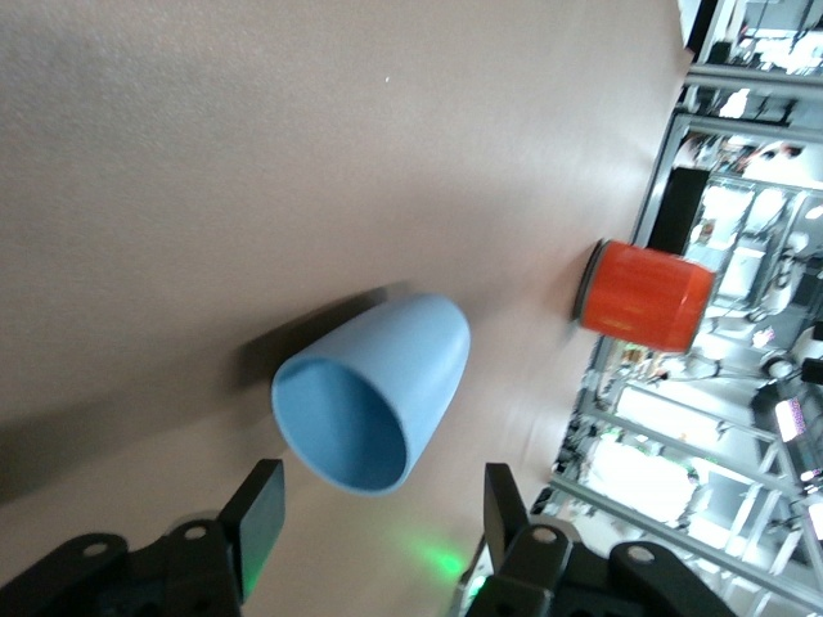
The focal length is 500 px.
1. Check the distance from my fingertips to the light-blue cup at <361, 399>.
A: 3.7 centimeters
B: 7.3 centimeters
C: 5.2 centimeters
D: 10.2 centimeters
D
